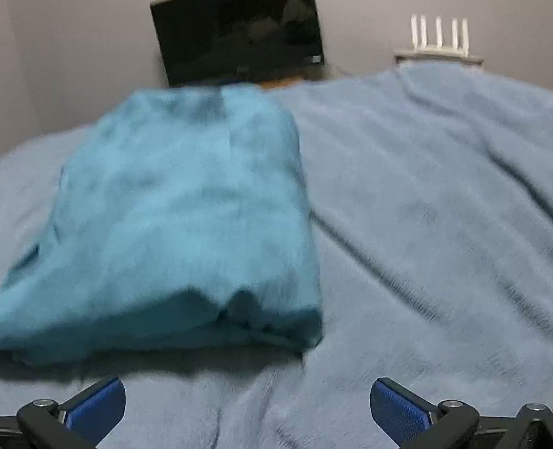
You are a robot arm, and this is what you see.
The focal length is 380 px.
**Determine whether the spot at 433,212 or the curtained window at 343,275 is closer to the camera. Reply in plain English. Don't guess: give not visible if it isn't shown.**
not visible

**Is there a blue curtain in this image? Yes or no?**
no

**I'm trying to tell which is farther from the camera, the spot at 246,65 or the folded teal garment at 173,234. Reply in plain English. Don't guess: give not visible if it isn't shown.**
The farther one is the spot at 246,65.

